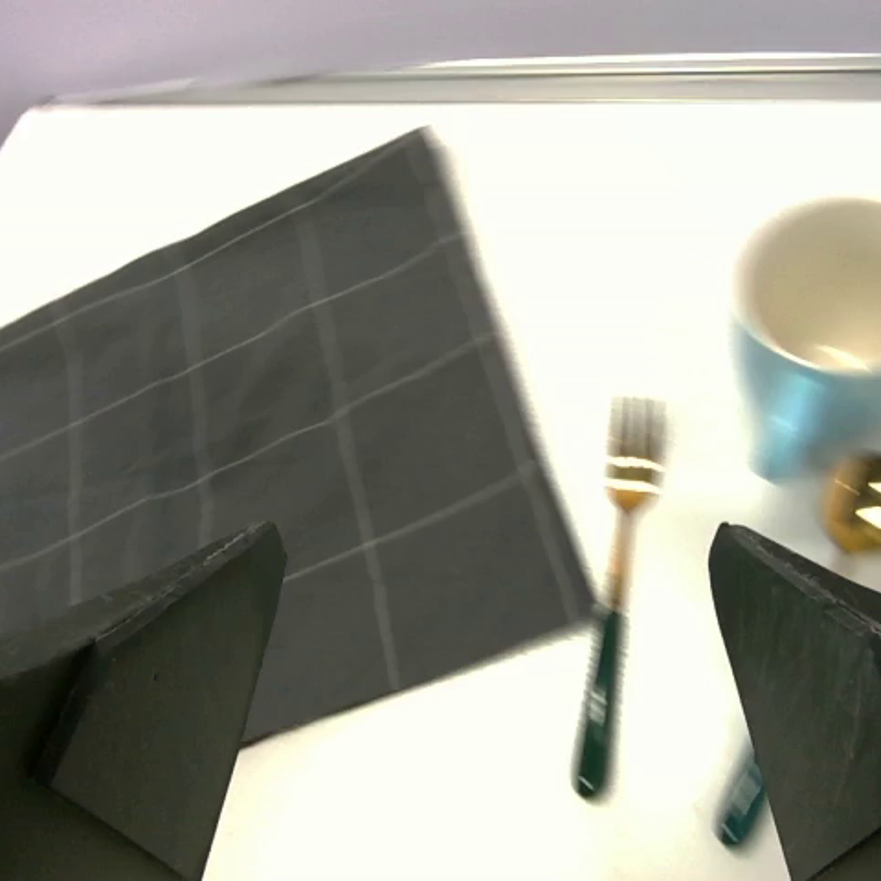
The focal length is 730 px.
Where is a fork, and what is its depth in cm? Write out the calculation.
Pixel: (637, 417)
Edge pixels: (601, 793), (641, 399)
Apparent span = sqrt((641 - 601)^2 + (793 - 399)^2) = 396 px
Actual span: about 19.3 cm
Distance = focal length * actual span / apparent span = 730 * 19.3 / 396 = 35.6 cm
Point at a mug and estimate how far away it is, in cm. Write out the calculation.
Pixel: (847, 279)
Edge pixels: (833, 200), (861, 427)
Apparent span = sqrt((861 - 833)^2 + (427 - 200)^2) = 229 px
Actual span: about 9.0 cm
Distance = focal length * actual span / apparent span = 730 * 9.0 / 229 = 28.7 cm
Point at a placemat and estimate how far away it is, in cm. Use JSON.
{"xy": [296, 368], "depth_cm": 46.0}
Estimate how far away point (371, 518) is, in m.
0.40
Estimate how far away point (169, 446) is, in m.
0.46
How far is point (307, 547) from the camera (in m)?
0.40
